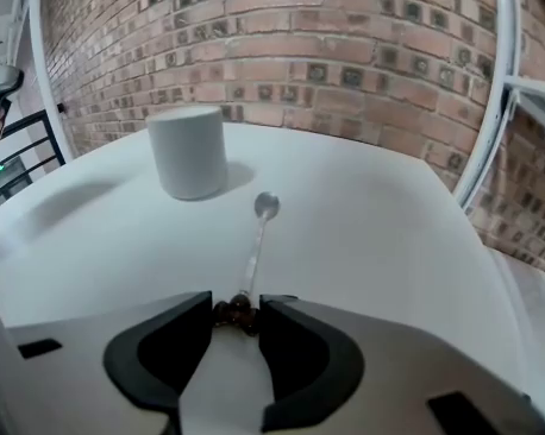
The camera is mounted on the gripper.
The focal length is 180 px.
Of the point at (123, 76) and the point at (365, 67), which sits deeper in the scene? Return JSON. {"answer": "point at (123, 76)"}
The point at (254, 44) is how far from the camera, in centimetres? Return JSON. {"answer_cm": 33.6}
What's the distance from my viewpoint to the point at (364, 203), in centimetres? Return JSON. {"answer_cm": 21.9}
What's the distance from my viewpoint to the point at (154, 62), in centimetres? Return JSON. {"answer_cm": 40.4}
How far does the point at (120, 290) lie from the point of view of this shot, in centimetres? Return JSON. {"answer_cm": 10.1}
